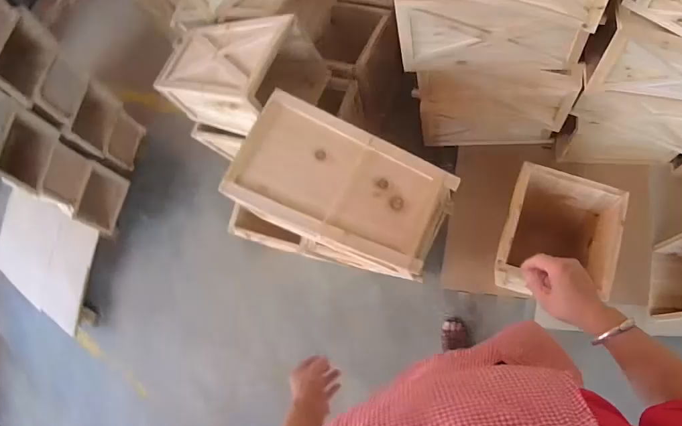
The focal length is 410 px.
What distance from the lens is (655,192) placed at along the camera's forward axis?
41.26 inches

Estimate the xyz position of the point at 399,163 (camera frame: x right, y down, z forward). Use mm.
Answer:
(115, -97, 800)

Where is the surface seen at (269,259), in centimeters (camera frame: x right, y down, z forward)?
(-26.6, 17.1, 150.3)

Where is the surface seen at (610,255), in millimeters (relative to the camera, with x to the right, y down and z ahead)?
(563, 99, 738)

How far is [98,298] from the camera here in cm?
154.1

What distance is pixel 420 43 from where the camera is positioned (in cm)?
89.3

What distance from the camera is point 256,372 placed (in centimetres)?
146.3

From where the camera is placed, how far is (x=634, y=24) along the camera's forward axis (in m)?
0.586

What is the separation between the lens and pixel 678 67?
62.5 cm

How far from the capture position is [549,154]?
49.10 inches

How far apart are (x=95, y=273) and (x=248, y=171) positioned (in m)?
1.219

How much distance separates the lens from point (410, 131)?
61.06 inches

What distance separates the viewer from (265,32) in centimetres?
94.2
